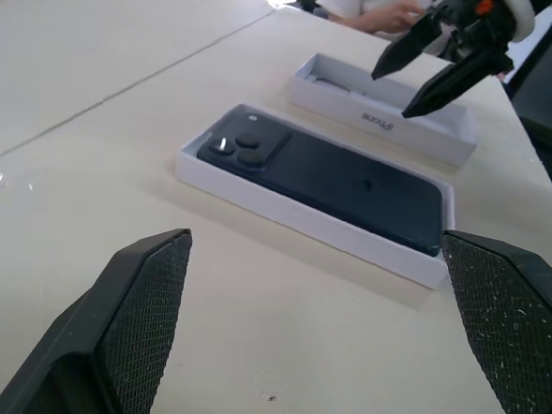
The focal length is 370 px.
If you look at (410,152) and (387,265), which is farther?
(410,152)

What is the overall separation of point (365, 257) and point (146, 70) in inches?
10.16

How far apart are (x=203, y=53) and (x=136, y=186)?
0.787ft

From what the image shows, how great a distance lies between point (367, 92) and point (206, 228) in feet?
0.94

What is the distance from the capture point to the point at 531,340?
0.07m

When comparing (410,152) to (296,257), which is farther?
(410,152)

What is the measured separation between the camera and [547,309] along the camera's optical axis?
0.06 m

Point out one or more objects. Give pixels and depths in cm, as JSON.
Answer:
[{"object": "person", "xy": [378, 6], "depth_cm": 93.8}, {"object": "white box", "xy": [292, 215], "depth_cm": 21.3}]

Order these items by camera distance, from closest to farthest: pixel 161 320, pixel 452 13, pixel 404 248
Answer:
pixel 161 320
pixel 404 248
pixel 452 13

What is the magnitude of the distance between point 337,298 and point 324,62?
0.30 m

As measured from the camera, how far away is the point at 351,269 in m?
0.21

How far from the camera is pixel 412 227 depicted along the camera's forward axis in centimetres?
21.4

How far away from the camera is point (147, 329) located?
7.3cm

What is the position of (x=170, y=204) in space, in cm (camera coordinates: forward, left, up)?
(21.4, 6.1, 0.1)

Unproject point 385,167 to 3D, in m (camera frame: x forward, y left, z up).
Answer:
(0.265, -0.079, 0.029)

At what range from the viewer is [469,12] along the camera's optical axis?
266 millimetres

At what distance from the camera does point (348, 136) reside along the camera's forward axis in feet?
1.14

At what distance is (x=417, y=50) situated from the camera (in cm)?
32.1
